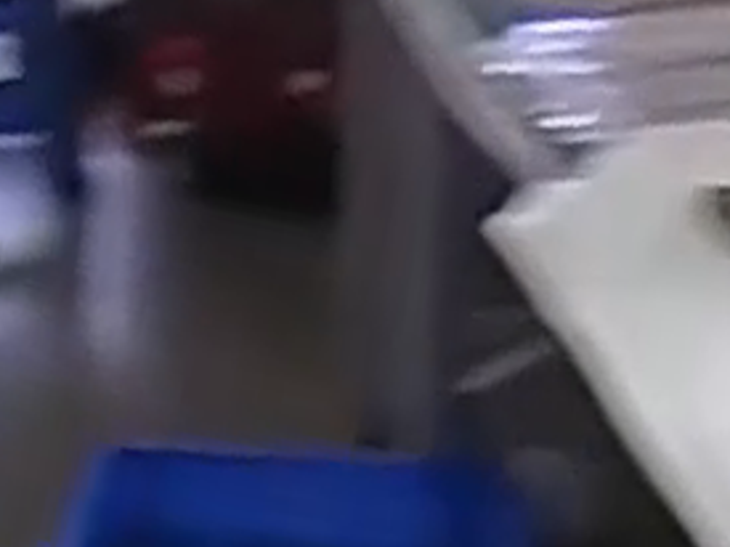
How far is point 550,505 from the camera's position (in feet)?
5.619

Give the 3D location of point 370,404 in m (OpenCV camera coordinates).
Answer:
(0.005, 0.120, 1.884)

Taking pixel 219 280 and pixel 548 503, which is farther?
pixel 219 280

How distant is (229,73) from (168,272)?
27.7 centimetres

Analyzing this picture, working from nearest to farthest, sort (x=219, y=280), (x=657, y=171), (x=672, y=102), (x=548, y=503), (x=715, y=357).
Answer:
(x=715, y=357)
(x=657, y=171)
(x=672, y=102)
(x=548, y=503)
(x=219, y=280)

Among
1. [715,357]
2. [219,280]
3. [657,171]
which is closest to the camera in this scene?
[715,357]

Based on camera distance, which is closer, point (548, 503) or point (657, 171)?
point (657, 171)

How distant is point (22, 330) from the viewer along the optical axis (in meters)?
2.368

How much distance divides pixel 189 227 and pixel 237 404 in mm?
233

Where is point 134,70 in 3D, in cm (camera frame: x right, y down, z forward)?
(-27.4, -24.0, 245.4)

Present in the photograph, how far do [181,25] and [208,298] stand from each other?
362mm

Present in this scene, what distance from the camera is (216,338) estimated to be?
2.572m

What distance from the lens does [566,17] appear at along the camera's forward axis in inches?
41.95

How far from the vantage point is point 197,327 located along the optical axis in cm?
257.7

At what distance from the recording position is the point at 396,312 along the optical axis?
1851mm

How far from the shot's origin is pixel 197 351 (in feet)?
8.438

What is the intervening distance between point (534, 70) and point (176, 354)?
1560 mm

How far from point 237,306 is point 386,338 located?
71.3cm

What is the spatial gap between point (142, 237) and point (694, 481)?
1720mm

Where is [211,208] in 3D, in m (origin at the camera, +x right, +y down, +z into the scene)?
(-0.189, -0.079, 2.530)

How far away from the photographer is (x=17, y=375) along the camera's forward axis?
2377mm

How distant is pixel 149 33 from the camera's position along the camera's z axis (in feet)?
7.973
